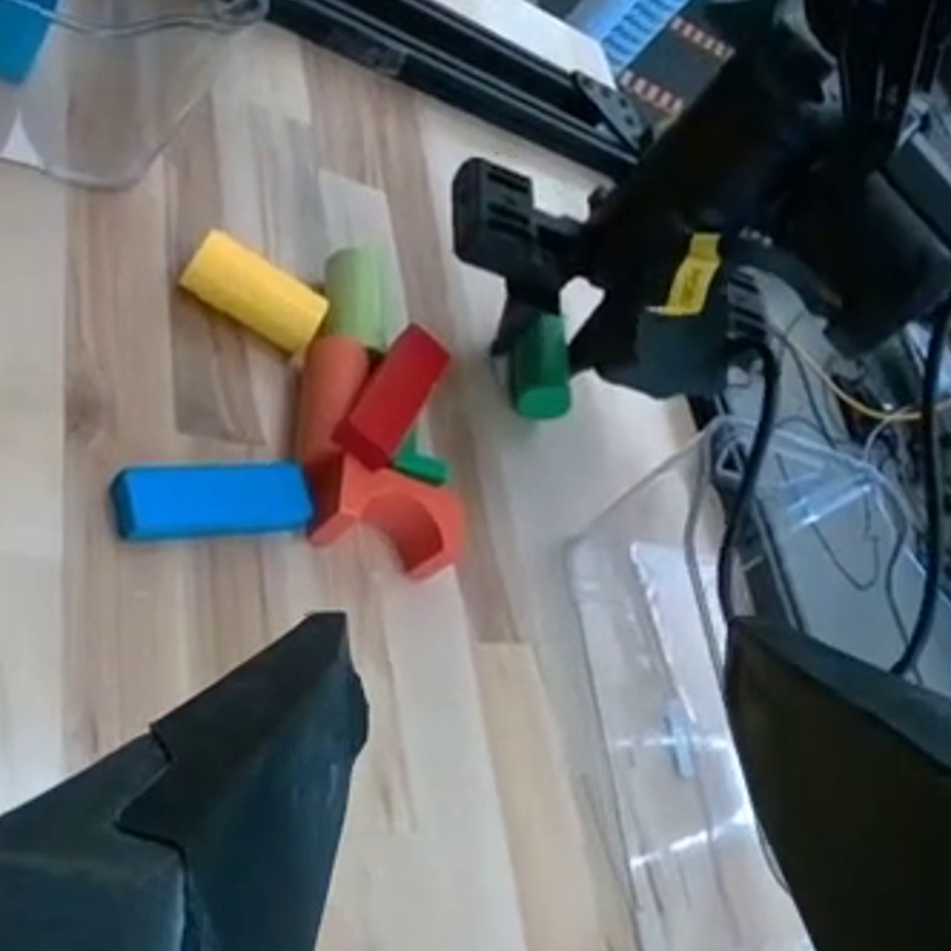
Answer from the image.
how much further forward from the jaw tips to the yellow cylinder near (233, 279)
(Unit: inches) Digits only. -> 12.2
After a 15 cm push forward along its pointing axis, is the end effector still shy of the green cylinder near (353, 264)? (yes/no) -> yes
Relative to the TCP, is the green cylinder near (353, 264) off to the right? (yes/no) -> no
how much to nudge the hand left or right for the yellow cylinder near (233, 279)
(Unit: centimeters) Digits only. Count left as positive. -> +11.2
